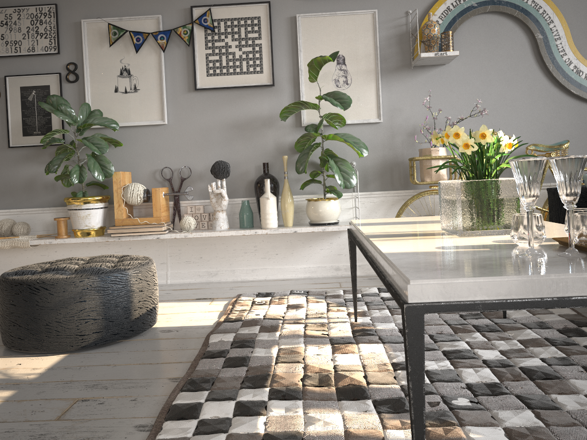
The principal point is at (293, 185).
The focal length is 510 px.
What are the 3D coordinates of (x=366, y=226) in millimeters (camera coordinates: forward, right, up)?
(2042, 294, -166)

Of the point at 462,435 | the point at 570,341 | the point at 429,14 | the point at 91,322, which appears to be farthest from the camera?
the point at 429,14

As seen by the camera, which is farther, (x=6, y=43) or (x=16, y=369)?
(x=6, y=43)

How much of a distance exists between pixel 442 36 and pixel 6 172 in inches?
129

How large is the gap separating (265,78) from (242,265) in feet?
4.47

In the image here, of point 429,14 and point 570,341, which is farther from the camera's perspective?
point 429,14

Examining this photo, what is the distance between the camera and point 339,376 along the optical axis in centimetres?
175

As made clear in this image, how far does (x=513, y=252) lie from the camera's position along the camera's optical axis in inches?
48.3

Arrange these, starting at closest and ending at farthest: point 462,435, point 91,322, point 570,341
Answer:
point 462,435, point 570,341, point 91,322

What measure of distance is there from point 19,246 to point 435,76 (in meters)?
3.14

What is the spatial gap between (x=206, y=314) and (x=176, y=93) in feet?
5.57

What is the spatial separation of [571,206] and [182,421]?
1197 millimetres

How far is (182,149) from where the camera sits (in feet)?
12.1

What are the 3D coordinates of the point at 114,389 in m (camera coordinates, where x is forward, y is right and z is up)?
(1.80, -0.63, -0.72)

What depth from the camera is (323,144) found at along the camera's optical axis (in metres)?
3.67

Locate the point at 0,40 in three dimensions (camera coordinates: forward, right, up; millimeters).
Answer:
(3712, -2142, 1057)

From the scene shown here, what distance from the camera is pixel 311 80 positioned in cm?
348

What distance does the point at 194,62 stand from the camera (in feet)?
12.0

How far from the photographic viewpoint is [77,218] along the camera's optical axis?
3.42 m

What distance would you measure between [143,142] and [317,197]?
52.7 inches

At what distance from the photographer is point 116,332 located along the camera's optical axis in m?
2.28

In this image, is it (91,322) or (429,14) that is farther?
(429,14)

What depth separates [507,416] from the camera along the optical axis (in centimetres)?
142
